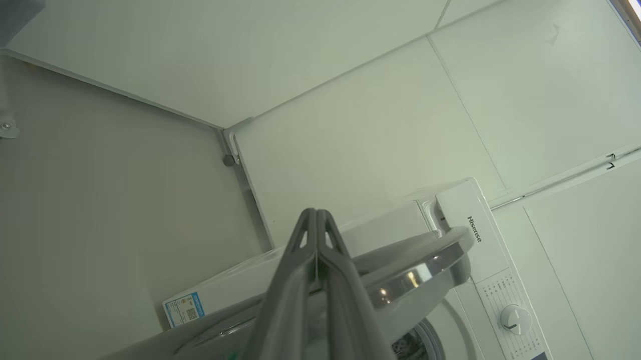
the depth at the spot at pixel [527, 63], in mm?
about 699 mm
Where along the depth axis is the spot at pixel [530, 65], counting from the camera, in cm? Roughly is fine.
about 70 cm
